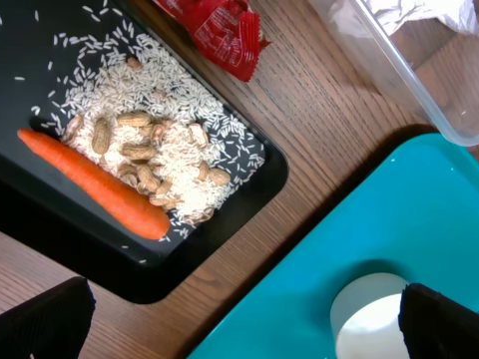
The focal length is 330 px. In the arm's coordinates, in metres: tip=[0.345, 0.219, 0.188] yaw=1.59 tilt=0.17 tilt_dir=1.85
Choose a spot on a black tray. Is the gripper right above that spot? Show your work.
Black tray: pixel (3, 187)
Going straight down, the gripper lands at: (210, 129)
Offset right in the image ≈ -0.168 m
Offset up in the image ≈ -0.043 m
Image right, in the arm's axes = (cos(yaw), sin(yaw)) = (cos(1.59), sin(1.59)) = (-0.019, 1.000)
Image up, in the arm's axes = (-sin(yaw), cos(yaw)) = (-1.000, -0.019)
Move = offset right × image right + offset up × image up = -0.168 × (-0.019, 1.000) + (-0.043) × (-1.000, -0.019) = (0.046, -0.167) m
Goal = tip + move = (0.345, 0.219) + (0.046, -0.167) = (0.391, 0.052) m
Length of the move = √(0.046² + (-0.167)²) = 0.173 m
Lined up (within 0.02 m)? 0.173 ≥ 0.02, so no
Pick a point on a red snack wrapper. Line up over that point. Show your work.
Red snack wrapper: pixel (221, 21)
Going straight down, the gripper lands at: (210, 129)
Offset right in the image ≈ 0.008 m
Offset up in the image ≈ 0.079 m
Image right, in the arm's axes = (cos(yaw), sin(yaw)) = (cos(1.59), sin(1.59)) = (-0.019, 1.000)
Image up, in the arm's axes = (-sin(yaw), cos(yaw)) = (-1.000, -0.019)
Move = offset right × image right + offset up × image up = 0.008 × (-0.019, 1.000) + 0.079 × (-1.000, -0.019) = (-0.079, 0.006) m
Goal = tip + move = (0.345, 0.219) + (-0.079, 0.006) = (0.266, 0.225) m
Length of the move = √((-0.079)² + 0.006²) = 0.079 m
Lined up already (within 0.02 m)? 0.079 ≥ 0.02, so no
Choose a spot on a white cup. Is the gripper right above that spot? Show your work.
White cup: pixel (364, 309)
Going straight down, the gripper lands at: (210, 129)
Offset right in the image ≈ 0.150 m
Offset up in the image ≈ -0.185 m
Image right, in the arm's axes = (cos(yaw), sin(yaw)) = (cos(1.59), sin(1.59)) = (-0.019, 1.000)
Image up, in the arm's axes = (-sin(yaw), cos(yaw)) = (-1.000, -0.019)
Move = offset right × image right + offset up × image up = 0.150 × (-0.019, 1.000) + (-0.185) × (-1.000, -0.019) = (0.182, 0.154) m
Goal = tip + move = (0.345, 0.219) + (0.182, 0.154) = (0.527, 0.373) m
Length of the move = √(0.182² + 0.154²) = 0.238 m
Lined up (within 0.02 m)? 0.238 ≥ 0.02, so no
